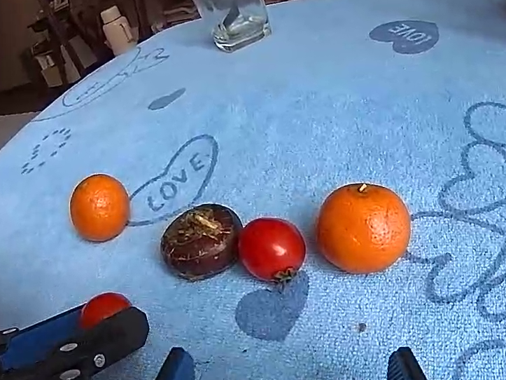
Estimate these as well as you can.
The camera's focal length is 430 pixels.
<question>What does the dark fruit at (200, 240) measure across? Tell me briefly.</question>
<answer>Somewhere near 4.0 cm.</answer>
<question>Along the viewing direction, how far away is the dark fruit at (200, 240)? Tell me briefly.</question>
<answer>Close to 19.5 cm.</answer>
<question>I'd like to know the width of the tomato at (270, 247). Tell me briefly.</question>
<answer>I'd estimate 2.9 cm.</answer>
<question>How far apart, point to point, are the tomato at (270, 247) and the dark fruit at (200, 240)? Tell me briefly.</question>
<answer>Somewhere around 3.6 cm.</answer>
